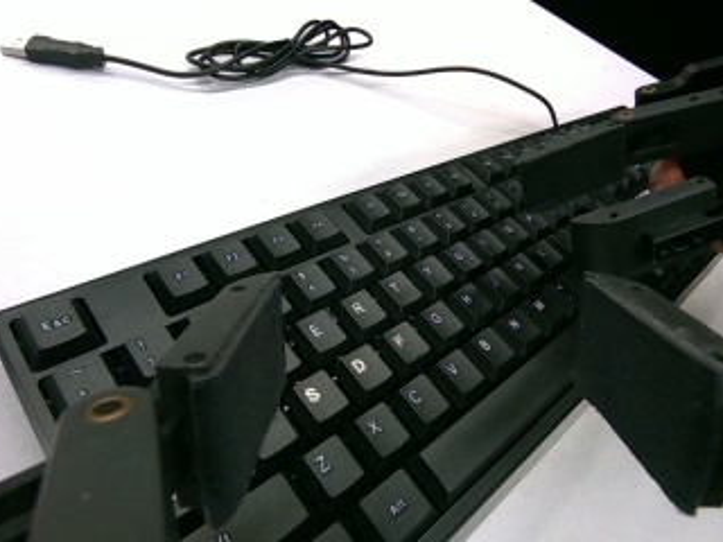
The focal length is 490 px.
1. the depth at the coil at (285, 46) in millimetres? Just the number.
313
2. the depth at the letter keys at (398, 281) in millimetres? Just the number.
190
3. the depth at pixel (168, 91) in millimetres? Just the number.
276
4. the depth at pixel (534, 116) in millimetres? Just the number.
369
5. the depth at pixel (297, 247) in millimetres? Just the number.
187
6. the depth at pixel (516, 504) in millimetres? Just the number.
163
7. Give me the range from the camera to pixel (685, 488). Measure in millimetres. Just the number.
66
